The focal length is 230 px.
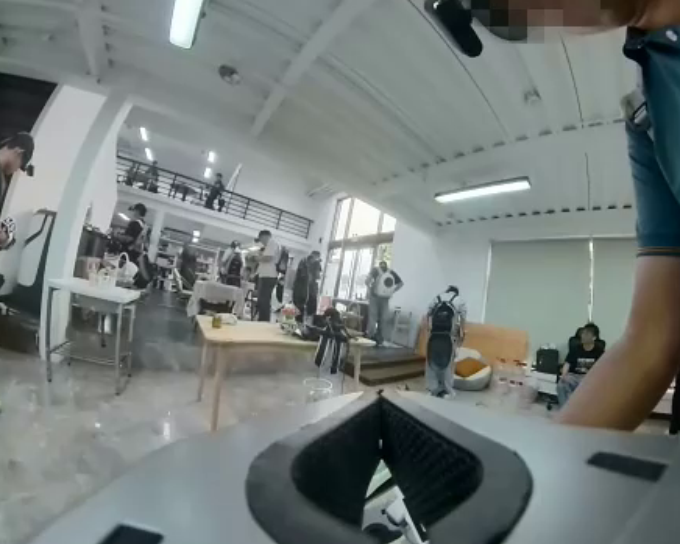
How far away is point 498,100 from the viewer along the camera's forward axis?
1362 millimetres

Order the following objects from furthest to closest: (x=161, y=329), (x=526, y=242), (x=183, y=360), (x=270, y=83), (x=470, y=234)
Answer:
(x=470, y=234) → (x=526, y=242) → (x=161, y=329) → (x=183, y=360) → (x=270, y=83)

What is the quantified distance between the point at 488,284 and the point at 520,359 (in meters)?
1.334

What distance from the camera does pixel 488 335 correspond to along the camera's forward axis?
3.145 metres

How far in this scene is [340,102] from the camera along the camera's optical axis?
1.888 m

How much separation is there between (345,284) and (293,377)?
2674 mm

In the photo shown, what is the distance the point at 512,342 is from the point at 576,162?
2542 millimetres

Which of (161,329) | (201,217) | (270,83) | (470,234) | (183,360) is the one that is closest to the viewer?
(270,83)

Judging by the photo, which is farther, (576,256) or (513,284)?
(513,284)

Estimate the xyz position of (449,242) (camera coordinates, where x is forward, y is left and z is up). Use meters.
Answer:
(4.048, -2.028, 0.555)

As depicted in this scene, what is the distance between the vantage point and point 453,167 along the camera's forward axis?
7.655 feet

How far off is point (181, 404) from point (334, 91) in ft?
9.511

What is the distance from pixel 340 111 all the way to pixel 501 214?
2925 millimetres

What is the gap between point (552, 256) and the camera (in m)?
2.723

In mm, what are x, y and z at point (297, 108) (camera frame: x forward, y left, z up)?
(2070, 461, 1617)

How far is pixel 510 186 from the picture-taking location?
1.933m

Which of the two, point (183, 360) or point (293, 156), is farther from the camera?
point (293, 156)

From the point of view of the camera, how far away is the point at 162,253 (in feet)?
17.031

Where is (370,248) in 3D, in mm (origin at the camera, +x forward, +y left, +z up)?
(4893, -633, 493)

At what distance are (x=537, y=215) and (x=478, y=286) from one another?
4.927ft

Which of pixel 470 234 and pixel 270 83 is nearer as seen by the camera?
pixel 270 83

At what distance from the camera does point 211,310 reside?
305.3 centimetres

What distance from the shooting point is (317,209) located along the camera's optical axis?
5.374 m
